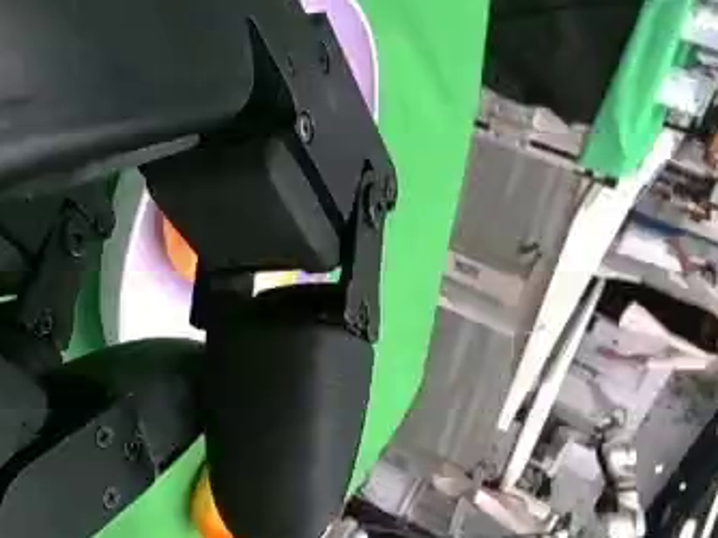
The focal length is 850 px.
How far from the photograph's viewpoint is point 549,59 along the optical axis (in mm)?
1113

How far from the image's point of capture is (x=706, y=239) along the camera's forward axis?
16.084ft

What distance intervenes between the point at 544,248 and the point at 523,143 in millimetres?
237

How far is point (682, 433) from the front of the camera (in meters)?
5.307

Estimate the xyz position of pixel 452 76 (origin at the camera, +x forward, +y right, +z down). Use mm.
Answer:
(612, 63, -133)

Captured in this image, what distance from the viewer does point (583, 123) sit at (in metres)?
1.143

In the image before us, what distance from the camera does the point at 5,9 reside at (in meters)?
0.066

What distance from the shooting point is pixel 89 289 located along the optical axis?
0.996ft

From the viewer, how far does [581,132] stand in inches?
45.34

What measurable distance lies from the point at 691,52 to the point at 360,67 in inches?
32.66

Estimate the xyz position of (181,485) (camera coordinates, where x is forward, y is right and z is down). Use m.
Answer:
(0.460, -0.099, 0.121)

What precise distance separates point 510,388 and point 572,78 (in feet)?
2.107

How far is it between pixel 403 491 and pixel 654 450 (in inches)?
130.34

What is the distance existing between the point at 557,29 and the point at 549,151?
0.173 meters

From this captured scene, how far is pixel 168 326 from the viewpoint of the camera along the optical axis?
0.361m

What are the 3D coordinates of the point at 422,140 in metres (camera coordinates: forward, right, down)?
(0.608, 0.043, -0.088)

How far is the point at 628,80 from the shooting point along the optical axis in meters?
1.075
